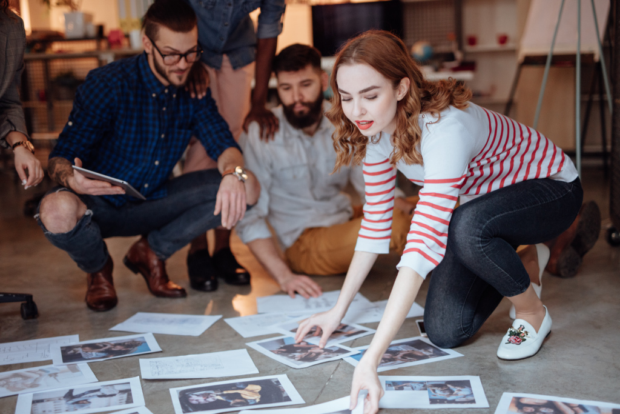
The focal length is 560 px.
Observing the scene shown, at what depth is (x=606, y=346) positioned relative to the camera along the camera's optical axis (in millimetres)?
1549

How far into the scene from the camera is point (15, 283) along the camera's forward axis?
90.9 inches

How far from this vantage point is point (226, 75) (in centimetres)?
244

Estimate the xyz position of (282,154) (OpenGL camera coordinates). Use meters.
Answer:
(-0.11, 0.22, -2.30)

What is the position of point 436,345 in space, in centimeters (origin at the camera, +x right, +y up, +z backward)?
(36, -39, -158)

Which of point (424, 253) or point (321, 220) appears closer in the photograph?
point (424, 253)

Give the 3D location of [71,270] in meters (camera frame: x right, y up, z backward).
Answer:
(-1.07, -0.28, -2.50)

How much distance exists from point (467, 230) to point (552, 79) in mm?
4258

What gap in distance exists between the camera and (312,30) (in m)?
5.60

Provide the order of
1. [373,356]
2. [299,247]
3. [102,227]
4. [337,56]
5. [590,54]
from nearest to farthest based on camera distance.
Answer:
1. [373,356]
2. [337,56]
3. [102,227]
4. [299,247]
5. [590,54]

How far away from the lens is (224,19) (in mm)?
2246

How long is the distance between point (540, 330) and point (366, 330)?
491 mm

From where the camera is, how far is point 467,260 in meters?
1.41

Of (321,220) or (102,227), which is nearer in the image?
(102,227)

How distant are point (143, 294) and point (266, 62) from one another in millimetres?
1095

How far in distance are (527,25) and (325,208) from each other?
9.49 ft

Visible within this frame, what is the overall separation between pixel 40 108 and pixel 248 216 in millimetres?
5062

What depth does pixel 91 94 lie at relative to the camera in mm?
1915

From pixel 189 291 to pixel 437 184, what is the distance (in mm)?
1295

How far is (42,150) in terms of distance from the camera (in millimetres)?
6898

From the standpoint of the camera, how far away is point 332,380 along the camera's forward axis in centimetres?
141

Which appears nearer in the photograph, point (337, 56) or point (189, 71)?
point (337, 56)

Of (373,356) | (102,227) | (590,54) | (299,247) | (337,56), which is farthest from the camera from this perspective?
(590,54)
